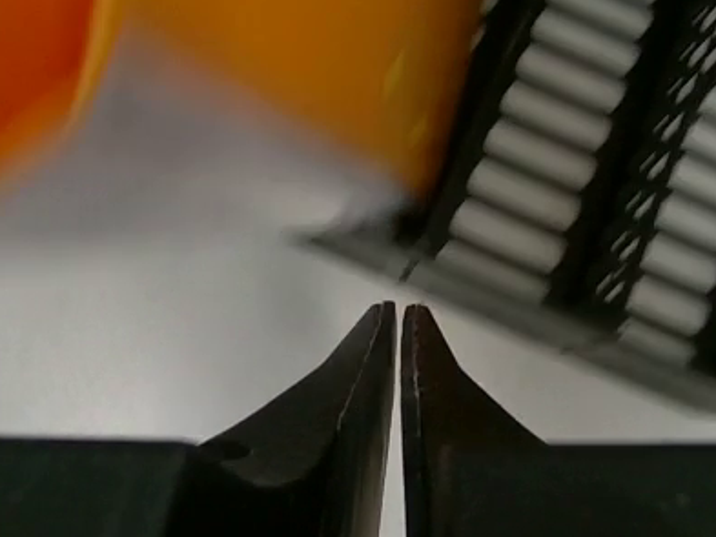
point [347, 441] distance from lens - 8.2 cm
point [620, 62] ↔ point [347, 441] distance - 35.2 cm
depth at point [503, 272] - 35.7 cm
